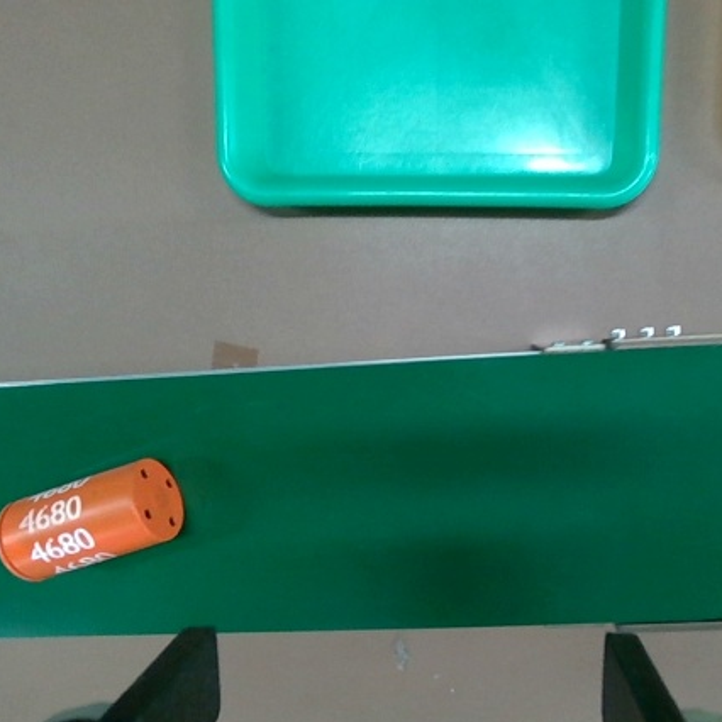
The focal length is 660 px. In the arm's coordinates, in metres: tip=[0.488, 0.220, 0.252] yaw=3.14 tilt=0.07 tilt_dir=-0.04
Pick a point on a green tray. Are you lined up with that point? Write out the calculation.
Green tray: at (356, 102)
Spot straight below the gripper: (462, 481)
Error right in the picture ≈ -0.065 m
Error up in the picture ≈ 0.217 m
Picture right, in the arm's axes = (cos(yaw), sin(yaw)) = (cos(3.14), sin(3.14)) = (-1.000, 0.002)
Picture up, in the arm's axes = (-sin(yaw), cos(yaw)) = (-0.002, -1.000)
Move = error right * picture right + error up * picture up = -0.065 * (-1.000, 0.002) + 0.217 * (-0.002, -1.000) = (0.065, -0.217) m
New position = tip + move = (0.488, 0.220) + (0.065, -0.217) = (0.553, 0.003) m
Length of the move = sqrt(0.065^2 + (-0.217)^2) = 0.227 m
Lined up (within 0.02 m)? 0.227 >= 0.02, so no
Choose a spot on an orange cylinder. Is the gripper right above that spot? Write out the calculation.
Orange cylinder: at (126, 509)
Spot straight below the gripper: (462, 481)
Error right in the picture ≈ -0.170 m
Error up in the picture ≈ -0.008 m
Picture right, in the arm's axes = (cos(yaw), sin(yaw)) = (cos(3.14), sin(3.14)) = (-1.000, 0.002)
Picture up, in the arm's axes = (-sin(yaw), cos(yaw)) = (-0.002, -1.000)
Move = error right * picture right + error up * picture up = -0.170 * (-1.000, 0.002) + (-0.008) * (-0.002, -1.000) = (0.170, 0.008) m
New position = tip + move = (0.488, 0.220) + (0.170, 0.008) = (0.658, 0.228) m
Length of the move = sqrt(0.170^2 + 0.008^2) = 0.170 m
Lined up (within 0.02 m)? 0.170 >= 0.02, so no
